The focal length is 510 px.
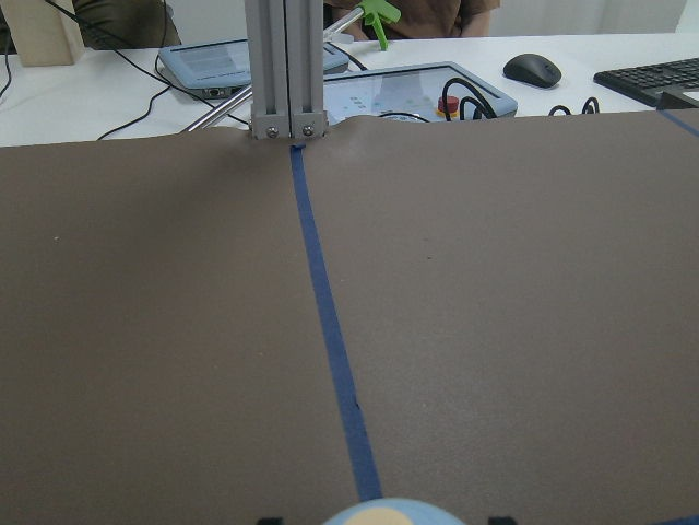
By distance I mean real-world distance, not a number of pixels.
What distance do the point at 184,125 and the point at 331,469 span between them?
0.648 meters

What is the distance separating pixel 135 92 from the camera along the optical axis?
0.839 meters

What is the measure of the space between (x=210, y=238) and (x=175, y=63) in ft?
2.113

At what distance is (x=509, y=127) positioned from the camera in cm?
49.4

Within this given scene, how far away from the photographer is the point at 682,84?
2.806 feet

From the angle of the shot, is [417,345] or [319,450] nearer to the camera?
[319,450]

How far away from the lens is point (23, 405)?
0.239m

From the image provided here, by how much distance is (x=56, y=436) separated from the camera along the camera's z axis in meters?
0.226

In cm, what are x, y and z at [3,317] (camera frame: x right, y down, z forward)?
(-19.4, 3.0, 28.4)

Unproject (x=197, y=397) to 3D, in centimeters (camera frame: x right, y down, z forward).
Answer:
(-7.3, 6.4, 24.4)

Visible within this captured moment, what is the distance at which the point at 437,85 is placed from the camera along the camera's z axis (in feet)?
2.588

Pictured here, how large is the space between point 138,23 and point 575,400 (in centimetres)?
118.0

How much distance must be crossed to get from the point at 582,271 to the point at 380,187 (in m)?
0.160

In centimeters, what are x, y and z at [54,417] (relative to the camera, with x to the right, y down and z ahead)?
(-13.7, 7.1, 23.4)

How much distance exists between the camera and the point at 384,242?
345mm

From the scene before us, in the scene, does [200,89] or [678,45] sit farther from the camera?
[678,45]

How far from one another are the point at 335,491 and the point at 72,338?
0.543ft

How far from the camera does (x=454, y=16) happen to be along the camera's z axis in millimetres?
1355

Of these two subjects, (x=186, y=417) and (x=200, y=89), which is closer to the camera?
(x=186, y=417)

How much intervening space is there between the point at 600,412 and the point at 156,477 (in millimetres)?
203

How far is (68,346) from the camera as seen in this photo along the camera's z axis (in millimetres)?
268

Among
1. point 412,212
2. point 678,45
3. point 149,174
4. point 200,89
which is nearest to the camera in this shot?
point 412,212

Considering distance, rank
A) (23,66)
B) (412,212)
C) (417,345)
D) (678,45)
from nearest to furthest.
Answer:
(417,345), (412,212), (23,66), (678,45)
